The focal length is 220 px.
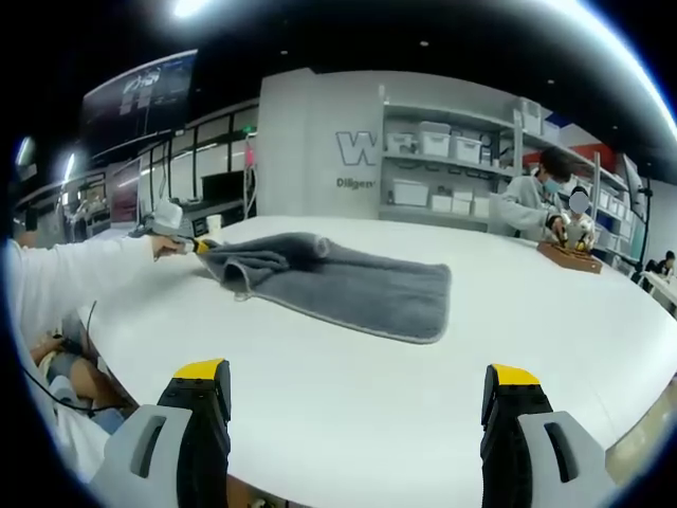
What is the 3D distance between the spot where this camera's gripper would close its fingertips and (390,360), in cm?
17.3

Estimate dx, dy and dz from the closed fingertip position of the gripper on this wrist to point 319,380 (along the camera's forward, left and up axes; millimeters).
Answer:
(115, 49, -84)

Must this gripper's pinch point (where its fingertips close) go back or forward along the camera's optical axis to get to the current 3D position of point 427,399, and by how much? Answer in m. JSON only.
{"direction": "forward", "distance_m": 0.085}

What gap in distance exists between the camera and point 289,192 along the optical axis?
2770 millimetres

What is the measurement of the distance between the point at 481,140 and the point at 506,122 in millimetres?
651

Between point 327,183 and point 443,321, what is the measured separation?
2.719 metres

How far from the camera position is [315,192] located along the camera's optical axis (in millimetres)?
2824

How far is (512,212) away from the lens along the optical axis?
38.50 inches

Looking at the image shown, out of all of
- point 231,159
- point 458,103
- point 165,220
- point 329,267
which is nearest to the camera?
point 165,220

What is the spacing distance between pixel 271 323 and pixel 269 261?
211 millimetres

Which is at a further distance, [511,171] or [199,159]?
[199,159]

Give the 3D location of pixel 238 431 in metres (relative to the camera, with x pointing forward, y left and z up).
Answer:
(0.160, 0.115, -0.171)

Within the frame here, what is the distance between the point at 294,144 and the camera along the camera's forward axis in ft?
8.307

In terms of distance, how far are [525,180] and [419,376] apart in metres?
1.390

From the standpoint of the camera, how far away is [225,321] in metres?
0.335

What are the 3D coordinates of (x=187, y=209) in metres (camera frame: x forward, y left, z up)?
(1.990, 1.849, 0.628)

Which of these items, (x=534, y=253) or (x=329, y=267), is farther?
(x=534, y=253)

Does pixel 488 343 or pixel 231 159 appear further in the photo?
pixel 231 159

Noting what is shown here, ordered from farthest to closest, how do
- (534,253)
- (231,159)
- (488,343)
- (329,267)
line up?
1. (231,159)
2. (534,253)
3. (329,267)
4. (488,343)

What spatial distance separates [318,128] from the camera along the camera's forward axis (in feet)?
8.225

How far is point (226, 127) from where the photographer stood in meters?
3.006

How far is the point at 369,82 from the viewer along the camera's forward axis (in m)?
2.191

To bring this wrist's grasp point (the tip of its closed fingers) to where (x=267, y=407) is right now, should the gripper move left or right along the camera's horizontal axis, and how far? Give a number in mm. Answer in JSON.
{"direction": "left", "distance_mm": 103}

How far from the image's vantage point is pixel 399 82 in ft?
6.991

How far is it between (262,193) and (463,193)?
253.0cm

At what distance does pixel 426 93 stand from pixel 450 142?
983mm

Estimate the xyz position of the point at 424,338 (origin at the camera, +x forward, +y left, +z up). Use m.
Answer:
(0.312, -0.111, -0.111)
